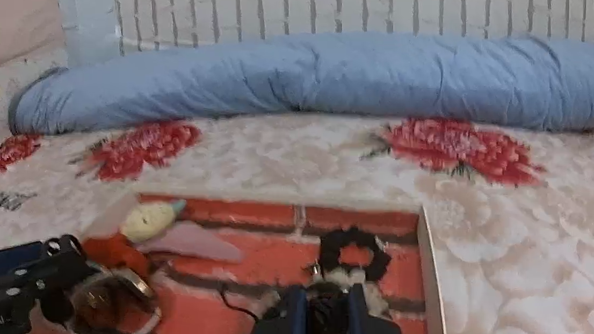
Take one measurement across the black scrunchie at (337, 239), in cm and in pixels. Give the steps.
True size: about 6.1 cm
Edge pixels: (320, 245), (390, 259)
Apparent size = sqrt((390 - 320)^2 + (259 - 245)^2) = 71 px
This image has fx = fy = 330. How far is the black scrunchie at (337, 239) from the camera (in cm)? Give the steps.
Depth = focal length * true size / apparent size = 330 * 6.1 / 71 = 28.4 cm
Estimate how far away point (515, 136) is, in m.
0.554
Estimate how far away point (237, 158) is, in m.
0.475
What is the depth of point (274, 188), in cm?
39.3
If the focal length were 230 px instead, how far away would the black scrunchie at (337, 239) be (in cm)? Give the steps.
Depth = focal length * true size / apparent size = 230 * 6.1 / 71 = 19.8 cm
